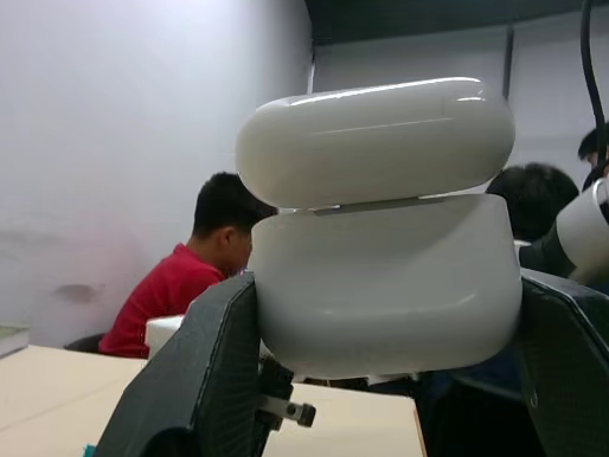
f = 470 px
Query: depth from camera for the spot at pixel (x=180, y=349)
Give it in centimeters.
Result: 7.0 centimeters.
Query: depth of the case at pixel (x=385, y=266)
Give it in centimeters.
Result: 8.8 centimeters.
Query: Camera-to-spot at pixel (x=465, y=277) range? Give it in centimeters.
Result: 8.5 centimeters.
Query: Estimate depth: the spot at pixel (x=594, y=216). Give it in centimeters.
Result: 28.9 centimeters.
Query: What depth does the camera see the spot at pixel (x=449, y=159) at? Give it in centimeters.
Result: 8.4 centimeters.
